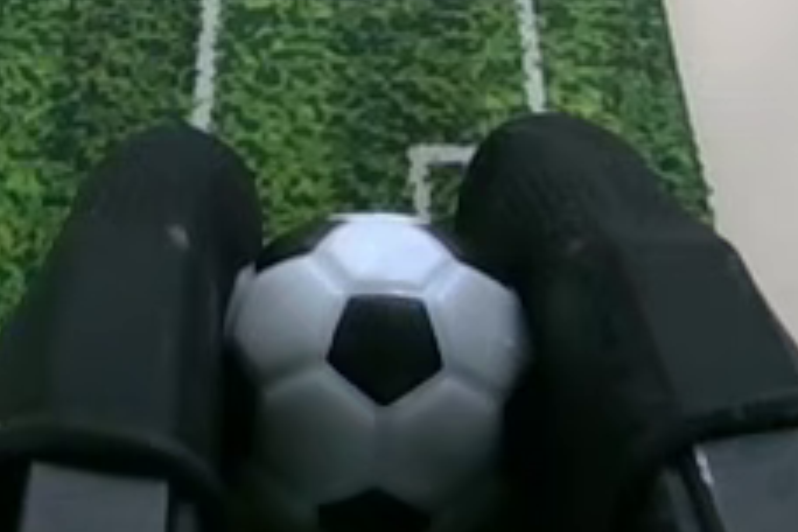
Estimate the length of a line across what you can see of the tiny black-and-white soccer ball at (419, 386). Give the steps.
Real size ≈ 1.5 cm
Edge pixels: (250, 386), (512, 386)
Apparent size = 512 − 250 = 262 px
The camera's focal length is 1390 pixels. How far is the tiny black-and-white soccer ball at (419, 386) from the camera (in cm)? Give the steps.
Depth = focal length × real size / apparent size = 1390 × 1.5 / 262 = 8.0 cm
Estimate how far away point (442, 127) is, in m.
0.121
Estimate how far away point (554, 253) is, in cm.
7.9
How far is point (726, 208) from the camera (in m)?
0.114
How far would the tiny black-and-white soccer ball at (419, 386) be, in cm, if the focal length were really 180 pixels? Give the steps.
Depth = focal length × real size / apparent size = 180 × 1.5 / 262 = 1.0 cm
